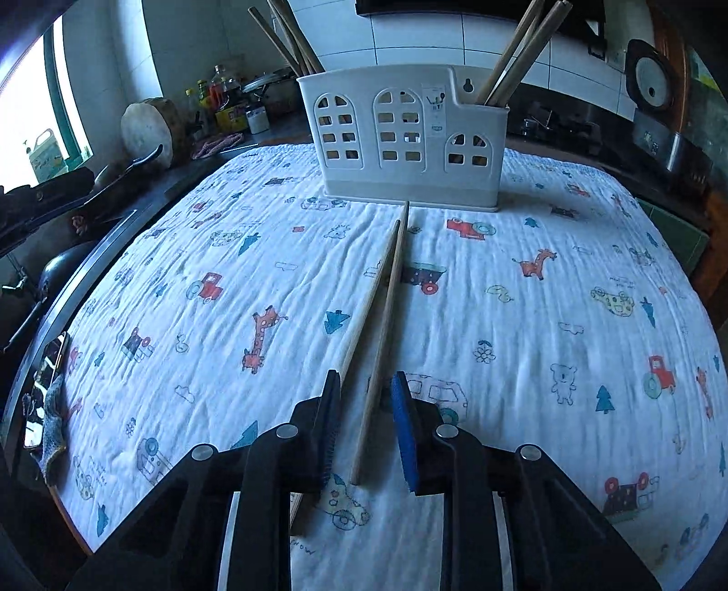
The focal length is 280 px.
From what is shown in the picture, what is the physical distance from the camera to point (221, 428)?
14.0cm

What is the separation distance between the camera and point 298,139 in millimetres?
522

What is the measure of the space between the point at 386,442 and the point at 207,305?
174mm

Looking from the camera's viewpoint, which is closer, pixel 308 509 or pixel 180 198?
pixel 308 509

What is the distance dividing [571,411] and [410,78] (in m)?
0.26

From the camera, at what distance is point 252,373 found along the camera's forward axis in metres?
0.16

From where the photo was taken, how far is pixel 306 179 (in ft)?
1.12

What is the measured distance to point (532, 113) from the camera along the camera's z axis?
0.61 m

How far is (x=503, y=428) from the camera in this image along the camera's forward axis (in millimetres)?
121

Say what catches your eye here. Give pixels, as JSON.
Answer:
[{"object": "phone", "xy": [46, 387]}]

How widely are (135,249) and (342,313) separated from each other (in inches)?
14.15

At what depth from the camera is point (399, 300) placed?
0.601 ft

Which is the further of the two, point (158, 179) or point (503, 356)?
point (158, 179)

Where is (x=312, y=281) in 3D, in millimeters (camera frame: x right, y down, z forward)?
(-38, -21, 207)

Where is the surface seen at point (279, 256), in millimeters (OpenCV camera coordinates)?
(-72, -46, 233)

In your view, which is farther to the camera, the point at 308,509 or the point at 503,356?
the point at 503,356

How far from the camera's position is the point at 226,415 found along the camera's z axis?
0.477ft

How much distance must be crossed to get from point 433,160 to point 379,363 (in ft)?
0.62
